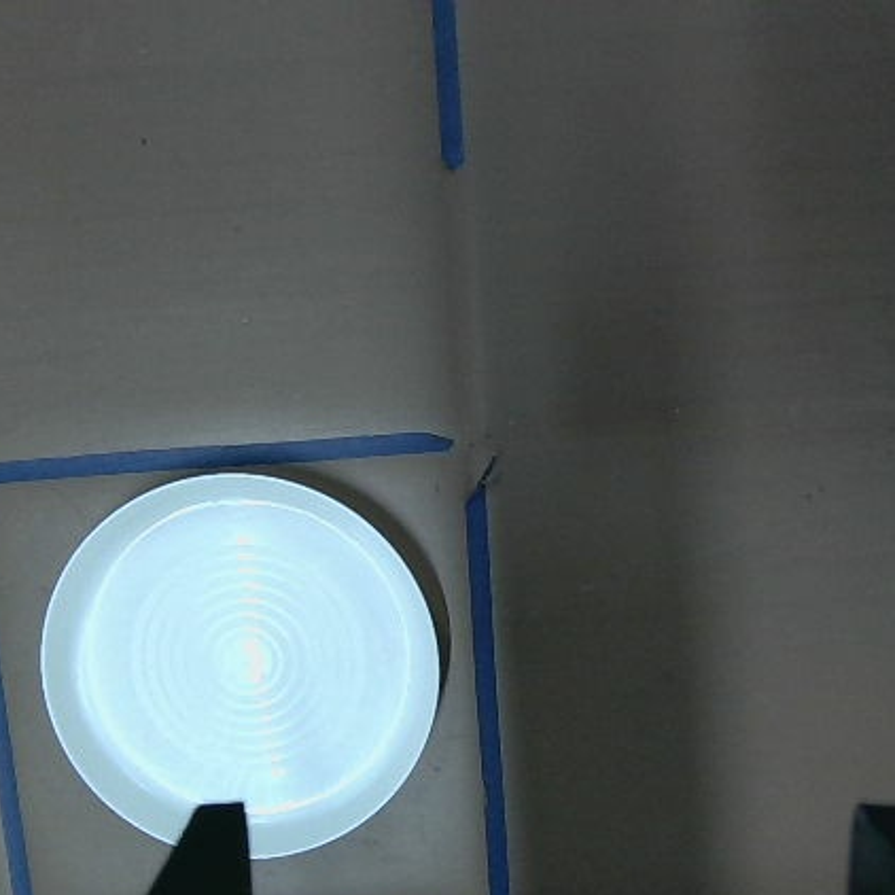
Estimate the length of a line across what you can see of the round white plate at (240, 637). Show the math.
Real size ≈ 18.2 cm
Opposite edges: (46, 627), (436, 698)
Size in the image = √((436 - 46)² + (698 - 627)²) = 396 px
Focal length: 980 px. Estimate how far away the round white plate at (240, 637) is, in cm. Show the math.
Depth = focal length · real size / size in the image = 980 · 18.2 / 396 = 45.0 cm
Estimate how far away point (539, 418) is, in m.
0.443
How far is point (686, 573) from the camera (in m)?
0.452
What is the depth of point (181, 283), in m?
0.438
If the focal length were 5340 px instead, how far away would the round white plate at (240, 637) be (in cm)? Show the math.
Depth = focal length · real size / size in the image = 5340 · 18.2 / 396 = 245.4 cm
